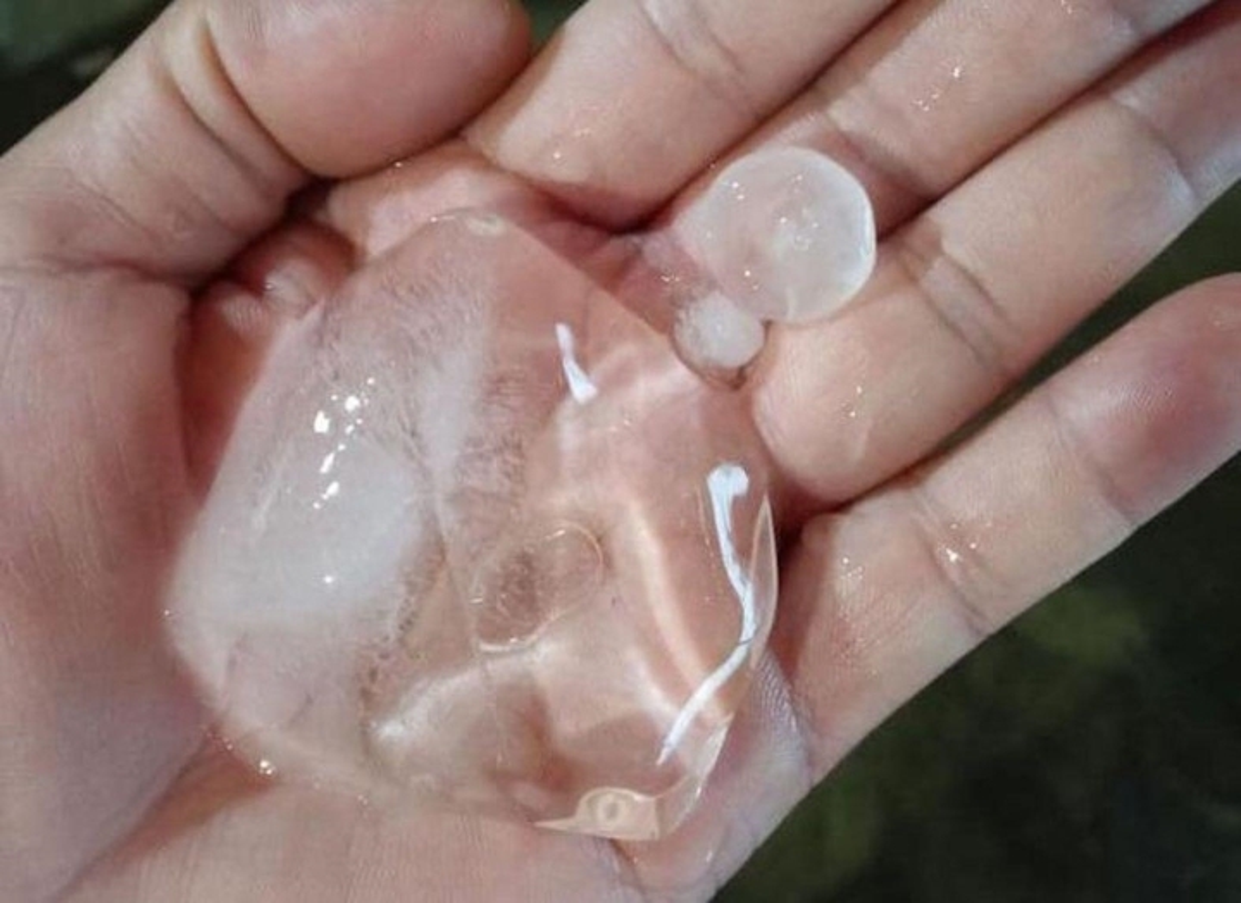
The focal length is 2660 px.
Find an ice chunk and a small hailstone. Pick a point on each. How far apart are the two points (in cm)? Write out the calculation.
Ice chunk: at (485, 548), depth ≈ 26.9 cm
Small hailstone: at (783, 235), depth ≈ 26.9 cm
Offset across the image ≈ 4.4 cm
Depth offset = 26.9 - 26.9 = 0.0 cm
Straight-line distance = sqrt(offset across the image^2 + depth offset^2) = sqrt(4.4^2 + 0.0^2) = 4.4 cm
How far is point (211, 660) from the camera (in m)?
0.27
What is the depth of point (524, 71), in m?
0.28
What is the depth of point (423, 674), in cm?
26.8
